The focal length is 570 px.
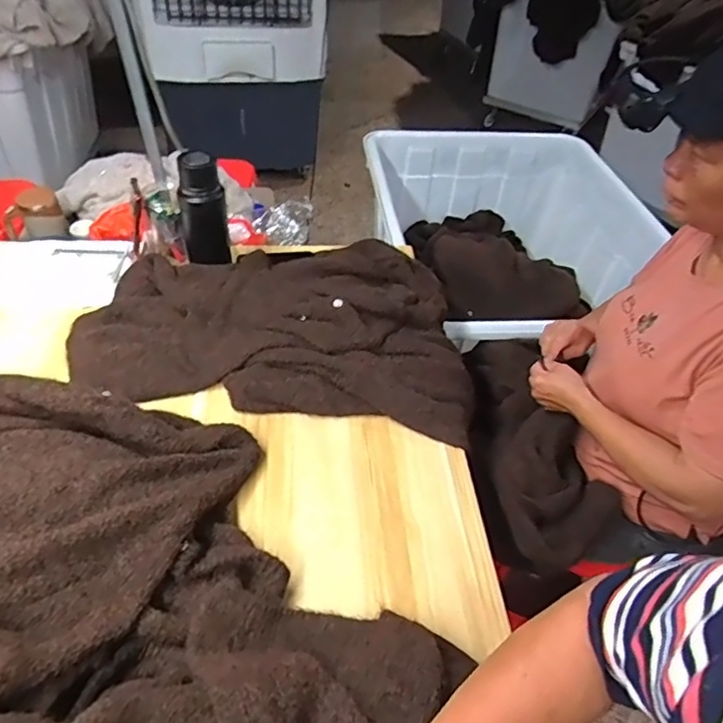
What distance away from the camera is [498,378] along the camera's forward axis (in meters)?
1.114

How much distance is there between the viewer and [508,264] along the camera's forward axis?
1.732 metres

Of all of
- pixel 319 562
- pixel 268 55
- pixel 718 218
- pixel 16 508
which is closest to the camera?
pixel 16 508

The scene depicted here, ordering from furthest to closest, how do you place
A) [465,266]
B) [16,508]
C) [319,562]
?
[465,266] → [319,562] → [16,508]

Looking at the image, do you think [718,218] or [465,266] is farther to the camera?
[465,266]

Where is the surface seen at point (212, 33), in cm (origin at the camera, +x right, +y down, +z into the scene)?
(-52.8, -116.4, 201.7)

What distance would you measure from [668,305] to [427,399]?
14.56 inches

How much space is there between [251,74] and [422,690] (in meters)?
2.252

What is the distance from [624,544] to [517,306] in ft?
2.917

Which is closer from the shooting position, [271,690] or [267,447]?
[271,690]

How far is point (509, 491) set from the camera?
0.889 meters

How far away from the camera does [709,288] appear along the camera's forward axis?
2.448ft

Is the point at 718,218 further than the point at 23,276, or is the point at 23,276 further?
the point at 23,276

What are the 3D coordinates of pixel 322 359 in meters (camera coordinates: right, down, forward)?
(-0.061, -0.003, 0.897)

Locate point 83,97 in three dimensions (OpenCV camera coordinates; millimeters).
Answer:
(-1073, -1020, 2196)

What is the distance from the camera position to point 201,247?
1044 millimetres

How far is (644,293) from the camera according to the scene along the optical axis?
0.891 metres

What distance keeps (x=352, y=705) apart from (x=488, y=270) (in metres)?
1.351

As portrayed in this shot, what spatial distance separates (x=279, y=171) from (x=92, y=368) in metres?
2.028

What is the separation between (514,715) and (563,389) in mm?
555

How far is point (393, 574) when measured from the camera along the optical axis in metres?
0.734

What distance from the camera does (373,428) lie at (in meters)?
0.883

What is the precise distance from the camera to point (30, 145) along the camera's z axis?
6.178ft
